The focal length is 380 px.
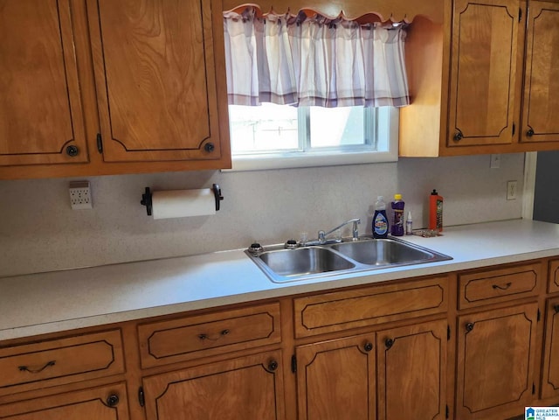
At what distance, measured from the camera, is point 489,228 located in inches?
86.2

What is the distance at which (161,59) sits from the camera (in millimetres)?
1401

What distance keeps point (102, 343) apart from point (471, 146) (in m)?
1.80

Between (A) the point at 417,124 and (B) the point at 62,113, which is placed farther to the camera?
(A) the point at 417,124

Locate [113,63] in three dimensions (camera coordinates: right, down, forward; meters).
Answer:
(-0.58, -0.52, 1.35)

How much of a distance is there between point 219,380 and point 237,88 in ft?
3.99

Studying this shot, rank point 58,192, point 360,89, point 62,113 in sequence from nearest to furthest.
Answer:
point 62,113, point 58,192, point 360,89

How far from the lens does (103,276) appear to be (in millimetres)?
1587

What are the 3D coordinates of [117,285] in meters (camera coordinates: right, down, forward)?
(-0.62, 0.29, 1.48)

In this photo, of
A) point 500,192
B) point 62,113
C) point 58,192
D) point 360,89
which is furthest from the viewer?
point 500,192

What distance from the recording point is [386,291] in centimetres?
155

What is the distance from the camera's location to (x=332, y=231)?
1977 mm

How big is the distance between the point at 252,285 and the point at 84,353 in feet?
1.94

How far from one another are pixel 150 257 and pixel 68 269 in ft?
1.13

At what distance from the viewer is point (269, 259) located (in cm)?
188

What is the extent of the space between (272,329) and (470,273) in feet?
2.94

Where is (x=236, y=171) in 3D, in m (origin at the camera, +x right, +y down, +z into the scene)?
(-0.21, -0.19, 1.86)

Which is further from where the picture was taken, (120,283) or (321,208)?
(321,208)

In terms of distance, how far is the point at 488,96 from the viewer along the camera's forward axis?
1849 millimetres

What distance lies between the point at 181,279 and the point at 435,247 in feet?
3.92

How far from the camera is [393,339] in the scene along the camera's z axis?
5.22 ft

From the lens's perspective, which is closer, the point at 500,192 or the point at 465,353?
the point at 465,353

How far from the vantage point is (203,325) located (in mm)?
1342
